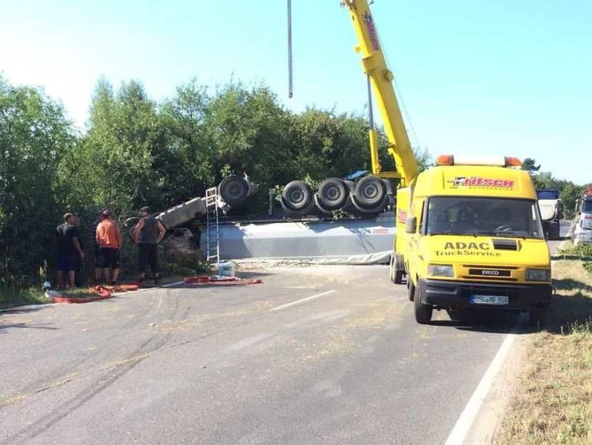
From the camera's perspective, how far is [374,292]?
12.4 metres

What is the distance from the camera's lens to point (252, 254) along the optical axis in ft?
65.2

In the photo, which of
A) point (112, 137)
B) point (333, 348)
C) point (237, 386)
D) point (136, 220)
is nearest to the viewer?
point (237, 386)

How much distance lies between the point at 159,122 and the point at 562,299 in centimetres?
1683

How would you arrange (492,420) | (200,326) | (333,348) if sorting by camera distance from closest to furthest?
1. (492,420)
2. (333,348)
3. (200,326)

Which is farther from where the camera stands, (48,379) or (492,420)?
(48,379)

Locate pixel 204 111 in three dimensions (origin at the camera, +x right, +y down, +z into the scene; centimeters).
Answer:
(-415, -502, 2562)

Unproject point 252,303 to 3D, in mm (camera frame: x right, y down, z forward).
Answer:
(-832, 1529, 10781)

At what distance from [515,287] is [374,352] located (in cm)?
248

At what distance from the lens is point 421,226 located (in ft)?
30.2

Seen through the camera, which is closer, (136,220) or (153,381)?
(153,381)

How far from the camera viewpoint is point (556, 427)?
435 cm

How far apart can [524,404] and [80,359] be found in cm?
475

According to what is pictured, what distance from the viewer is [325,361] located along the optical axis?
21.2 ft

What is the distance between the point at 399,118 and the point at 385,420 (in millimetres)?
12364

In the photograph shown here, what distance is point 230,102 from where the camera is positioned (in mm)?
25469

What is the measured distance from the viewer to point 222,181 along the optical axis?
19750 mm

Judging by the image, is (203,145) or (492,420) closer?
(492,420)

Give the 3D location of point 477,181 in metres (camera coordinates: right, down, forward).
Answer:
(2.96, -0.67, 9.28)

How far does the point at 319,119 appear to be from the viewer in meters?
37.5

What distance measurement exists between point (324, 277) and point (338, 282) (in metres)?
1.17

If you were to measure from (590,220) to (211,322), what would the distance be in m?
20.5

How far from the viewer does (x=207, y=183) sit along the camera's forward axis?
76.6ft
